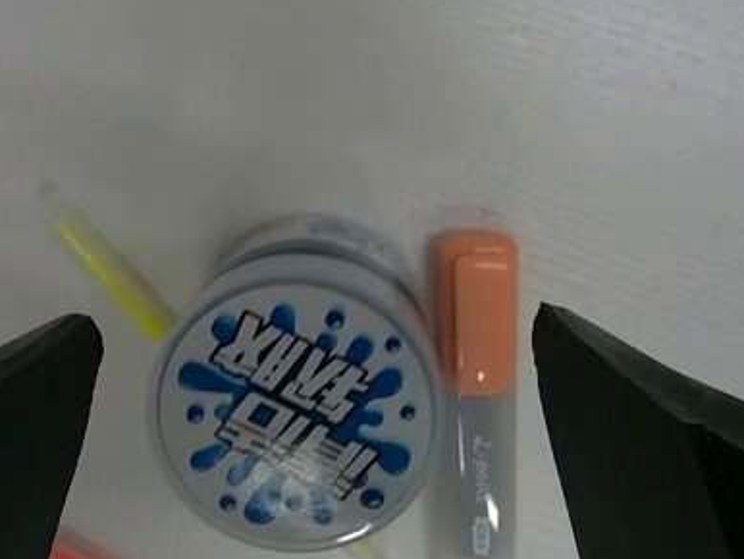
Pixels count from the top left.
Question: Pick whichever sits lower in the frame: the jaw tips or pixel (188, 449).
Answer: Pixel (188, 449) is lower in the frame.

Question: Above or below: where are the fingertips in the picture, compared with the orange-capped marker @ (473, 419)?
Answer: The fingertips appear above the orange-capped marker @ (473, 419) in the picture.

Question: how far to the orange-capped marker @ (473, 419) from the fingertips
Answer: The fingertips are 9.3 cm from the orange-capped marker @ (473, 419).

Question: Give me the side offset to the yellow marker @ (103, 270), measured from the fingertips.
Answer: I'd say 6.5 cm to the left.

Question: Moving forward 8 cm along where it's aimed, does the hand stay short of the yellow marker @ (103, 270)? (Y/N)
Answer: N

